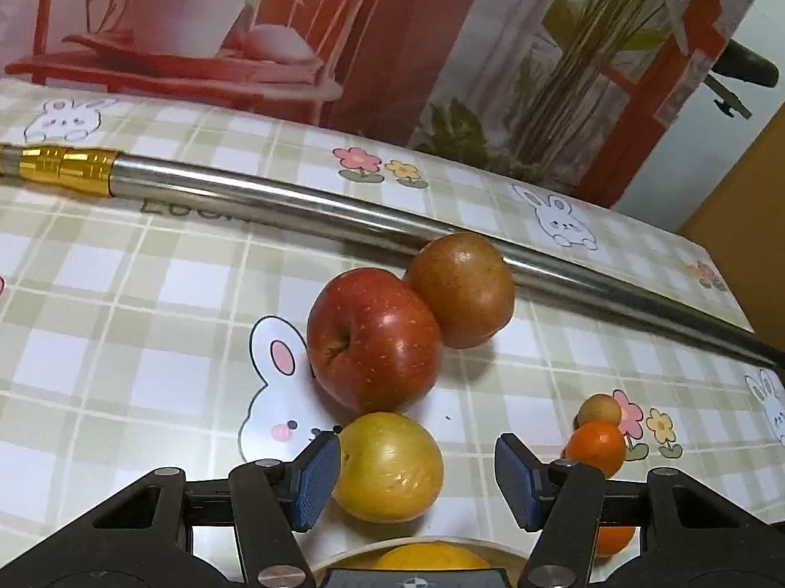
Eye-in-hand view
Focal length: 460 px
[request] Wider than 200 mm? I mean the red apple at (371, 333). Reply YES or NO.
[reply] NO
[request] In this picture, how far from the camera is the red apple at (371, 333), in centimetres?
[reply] Roughly 18.5 cm
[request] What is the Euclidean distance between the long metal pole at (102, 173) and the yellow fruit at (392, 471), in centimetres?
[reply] Roughly 24.2 cm
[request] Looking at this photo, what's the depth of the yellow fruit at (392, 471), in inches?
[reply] Roughly 6.6 in
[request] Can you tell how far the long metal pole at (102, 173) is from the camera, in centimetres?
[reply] Roughly 22.0 cm
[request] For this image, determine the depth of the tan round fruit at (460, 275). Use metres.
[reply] Roughly 0.224 m
